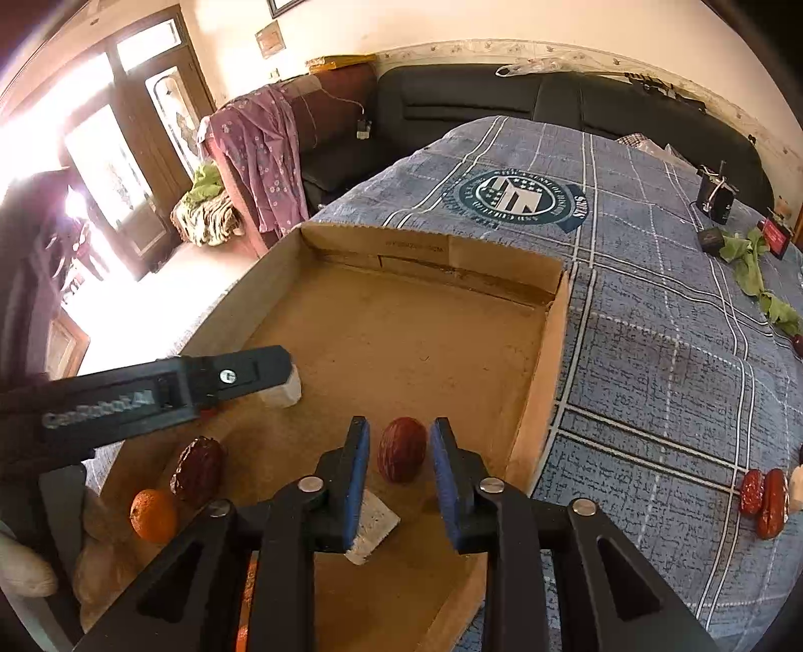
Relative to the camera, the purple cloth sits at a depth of 102.2 cm.
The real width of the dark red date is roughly 2.2 cm.
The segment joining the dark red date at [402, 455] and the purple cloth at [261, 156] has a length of 135.4 cm.
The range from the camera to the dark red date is 13.1 cm.
